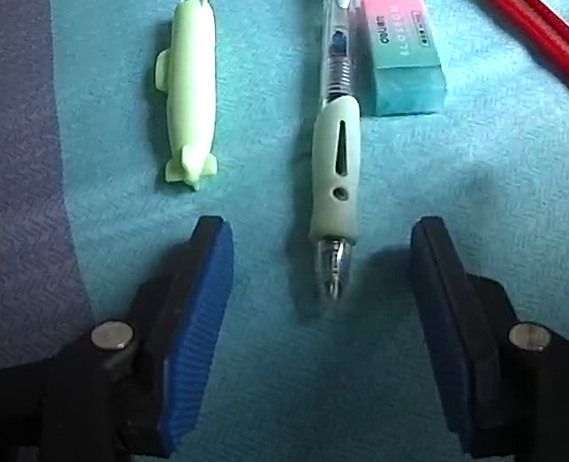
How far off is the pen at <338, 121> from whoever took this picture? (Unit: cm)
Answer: Depth: 13.3 centimetres.
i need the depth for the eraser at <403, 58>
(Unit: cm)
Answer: Roughly 14.2 centimetres.
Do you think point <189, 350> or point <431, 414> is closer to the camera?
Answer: Should be point <189, 350>.
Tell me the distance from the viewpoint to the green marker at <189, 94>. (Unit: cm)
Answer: The green marker at <189, 94> sits about 13.8 centimetres away.
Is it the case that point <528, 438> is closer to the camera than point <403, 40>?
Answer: yes
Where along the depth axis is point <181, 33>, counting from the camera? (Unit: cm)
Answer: Somewhere near 14.8 centimetres.
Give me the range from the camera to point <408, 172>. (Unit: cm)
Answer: It's 13.7 centimetres away.
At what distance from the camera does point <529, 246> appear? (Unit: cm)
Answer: Estimated at 12.6 centimetres.
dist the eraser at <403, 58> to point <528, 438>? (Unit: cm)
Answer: approx 10.9 centimetres
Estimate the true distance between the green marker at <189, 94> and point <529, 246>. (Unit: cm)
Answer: Around 9.5 centimetres.
